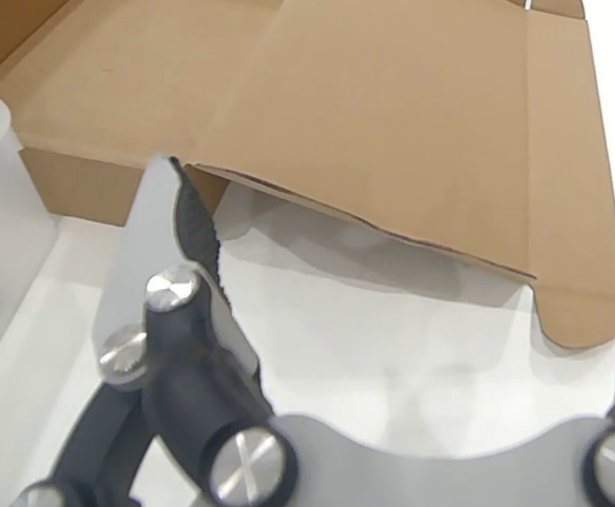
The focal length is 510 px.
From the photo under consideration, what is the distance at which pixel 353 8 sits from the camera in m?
0.360

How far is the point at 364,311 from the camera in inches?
12.04

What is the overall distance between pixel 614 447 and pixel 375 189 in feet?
0.779

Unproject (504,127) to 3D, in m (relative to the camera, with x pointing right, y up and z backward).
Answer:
(0.141, 0.089, -0.345)

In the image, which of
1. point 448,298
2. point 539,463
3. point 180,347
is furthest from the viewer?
point 448,298

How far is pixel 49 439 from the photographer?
289mm

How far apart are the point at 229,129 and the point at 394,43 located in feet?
0.486

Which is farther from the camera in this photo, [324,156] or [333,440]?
[324,156]

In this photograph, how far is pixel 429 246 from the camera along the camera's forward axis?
0.260 meters

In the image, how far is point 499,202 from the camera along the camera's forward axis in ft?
1.025

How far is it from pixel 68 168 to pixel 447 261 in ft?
0.721

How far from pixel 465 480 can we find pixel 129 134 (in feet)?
1.191

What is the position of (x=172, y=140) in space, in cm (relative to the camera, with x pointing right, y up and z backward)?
(-9.2, 7.8, -37.4)

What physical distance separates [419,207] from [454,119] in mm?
88

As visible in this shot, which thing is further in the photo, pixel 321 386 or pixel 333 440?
pixel 321 386

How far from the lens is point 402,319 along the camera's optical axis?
301 millimetres

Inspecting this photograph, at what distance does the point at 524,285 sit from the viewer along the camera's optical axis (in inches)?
11.91

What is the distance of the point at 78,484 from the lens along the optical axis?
88 mm

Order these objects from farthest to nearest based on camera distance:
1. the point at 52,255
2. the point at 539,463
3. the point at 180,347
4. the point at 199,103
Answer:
the point at 199,103 > the point at 52,255 > the point at 180,347 > the point at 539,463

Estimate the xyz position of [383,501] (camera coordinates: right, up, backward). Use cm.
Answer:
(0.9, -2.8, -6.4)

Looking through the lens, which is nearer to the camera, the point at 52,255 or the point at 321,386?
the point at 321,386

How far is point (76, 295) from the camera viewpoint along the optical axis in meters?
0.324

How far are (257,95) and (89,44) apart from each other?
0.668 feet
